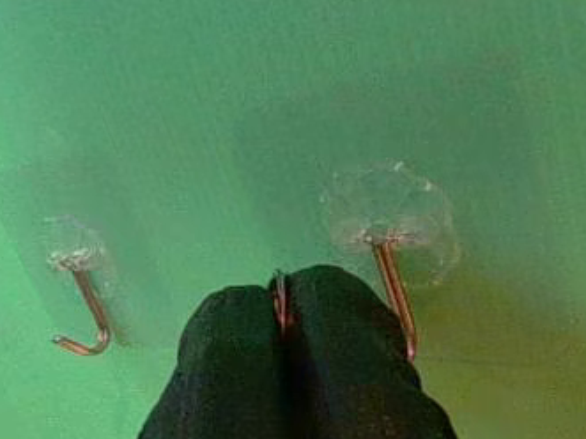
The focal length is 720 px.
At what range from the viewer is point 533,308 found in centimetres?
11.6

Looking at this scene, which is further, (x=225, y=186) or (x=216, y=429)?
(x=225, y=186)

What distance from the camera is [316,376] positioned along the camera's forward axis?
7.6 centimetres

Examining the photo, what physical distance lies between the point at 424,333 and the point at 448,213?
0.082 feet

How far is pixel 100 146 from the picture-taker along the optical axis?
15.2 cm

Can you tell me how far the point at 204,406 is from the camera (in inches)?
2.69

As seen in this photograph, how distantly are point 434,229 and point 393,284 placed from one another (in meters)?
0.013

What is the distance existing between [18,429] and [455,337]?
18.8 cm

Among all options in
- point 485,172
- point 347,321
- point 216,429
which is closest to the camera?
point 216,429

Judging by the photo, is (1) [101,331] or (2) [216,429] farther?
(1) [101,331]

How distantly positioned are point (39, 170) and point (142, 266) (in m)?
0.035

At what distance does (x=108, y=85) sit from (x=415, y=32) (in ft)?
0.217

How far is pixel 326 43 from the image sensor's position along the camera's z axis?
113mm

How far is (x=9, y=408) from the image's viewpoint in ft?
0.810

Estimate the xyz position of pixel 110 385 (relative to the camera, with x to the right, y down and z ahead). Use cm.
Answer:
(-5.2, 4.7, 19.7)

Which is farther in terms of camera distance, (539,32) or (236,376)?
(539,32)

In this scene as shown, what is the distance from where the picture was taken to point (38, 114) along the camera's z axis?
15.9 cm

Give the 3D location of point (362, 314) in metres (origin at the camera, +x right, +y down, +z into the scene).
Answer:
(0.008, 0.012, 0.090)

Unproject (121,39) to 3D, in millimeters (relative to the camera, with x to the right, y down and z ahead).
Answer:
(-33, -34, 135)

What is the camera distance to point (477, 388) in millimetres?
128

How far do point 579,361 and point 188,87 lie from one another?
0.264ft

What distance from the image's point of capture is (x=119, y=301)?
0.575ft

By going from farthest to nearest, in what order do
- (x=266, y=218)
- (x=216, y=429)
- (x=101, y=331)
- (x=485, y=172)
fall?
(x=101, y=331)
(x=266, y=218)
(x=485, y=172)
(x=216, y=429)
